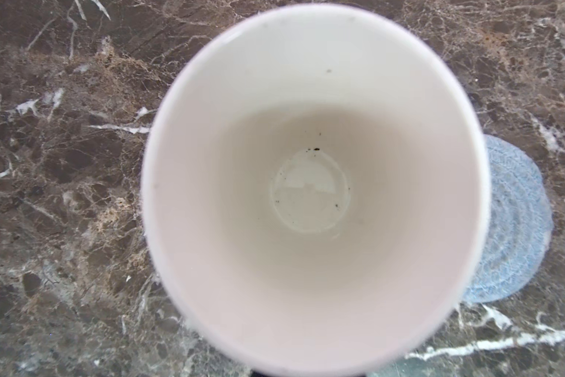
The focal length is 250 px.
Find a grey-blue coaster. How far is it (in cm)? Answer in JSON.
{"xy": [520, 229], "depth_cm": 16.8}
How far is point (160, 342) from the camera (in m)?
0.184
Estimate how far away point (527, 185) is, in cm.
17.0
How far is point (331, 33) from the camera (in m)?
0.063
